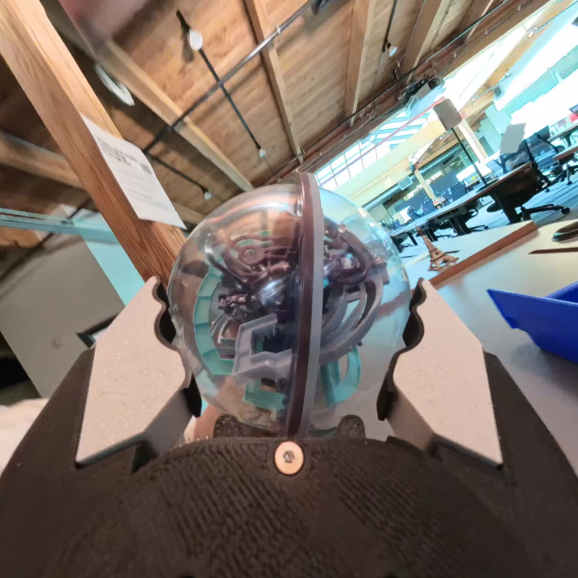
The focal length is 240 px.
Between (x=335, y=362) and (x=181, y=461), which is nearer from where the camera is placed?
(x=181, y=461)

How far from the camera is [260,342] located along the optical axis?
0.350 ft

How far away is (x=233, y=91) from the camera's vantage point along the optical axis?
304.5 cm

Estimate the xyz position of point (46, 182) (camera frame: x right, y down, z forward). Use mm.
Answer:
(-2719, -1193, 2719)

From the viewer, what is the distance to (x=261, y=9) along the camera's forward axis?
2.113 metres

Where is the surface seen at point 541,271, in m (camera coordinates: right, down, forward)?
(0.531, -0.036, 0.509)

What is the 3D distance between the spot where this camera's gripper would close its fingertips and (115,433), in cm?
11.5

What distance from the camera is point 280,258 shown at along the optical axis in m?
0.105

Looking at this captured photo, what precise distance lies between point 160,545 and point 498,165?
5.654m

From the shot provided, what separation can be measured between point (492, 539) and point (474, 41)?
743.7 cm

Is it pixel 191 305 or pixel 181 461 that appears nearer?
pixel 181 461

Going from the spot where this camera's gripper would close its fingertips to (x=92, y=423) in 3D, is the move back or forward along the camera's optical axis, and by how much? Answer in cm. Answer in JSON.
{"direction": "back", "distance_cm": 9.4}

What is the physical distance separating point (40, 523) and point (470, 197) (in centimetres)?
381.2

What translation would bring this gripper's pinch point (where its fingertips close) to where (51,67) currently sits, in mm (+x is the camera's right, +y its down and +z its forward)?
(-897, -822, 762)

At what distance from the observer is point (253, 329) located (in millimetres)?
105

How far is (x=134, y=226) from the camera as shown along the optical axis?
3.059ft

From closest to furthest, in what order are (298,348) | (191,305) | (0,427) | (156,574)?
(156,574), (298,348), (191,305), (0,427)

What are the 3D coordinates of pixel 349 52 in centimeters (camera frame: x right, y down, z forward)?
(89.2, -346.6, 355.0)

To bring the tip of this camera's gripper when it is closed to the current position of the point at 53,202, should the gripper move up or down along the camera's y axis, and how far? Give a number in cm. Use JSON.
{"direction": "up", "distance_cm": 105.9}

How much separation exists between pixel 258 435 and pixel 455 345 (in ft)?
0.317

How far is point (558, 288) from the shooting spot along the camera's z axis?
0.427m

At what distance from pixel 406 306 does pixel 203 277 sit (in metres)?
0.100

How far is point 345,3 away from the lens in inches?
111.56

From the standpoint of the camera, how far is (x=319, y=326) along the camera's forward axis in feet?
0.297

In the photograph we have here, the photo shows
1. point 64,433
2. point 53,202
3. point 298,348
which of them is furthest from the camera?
point 53,202

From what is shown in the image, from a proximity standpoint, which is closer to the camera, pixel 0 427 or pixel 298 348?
pixel 298 348

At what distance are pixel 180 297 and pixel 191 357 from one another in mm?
30
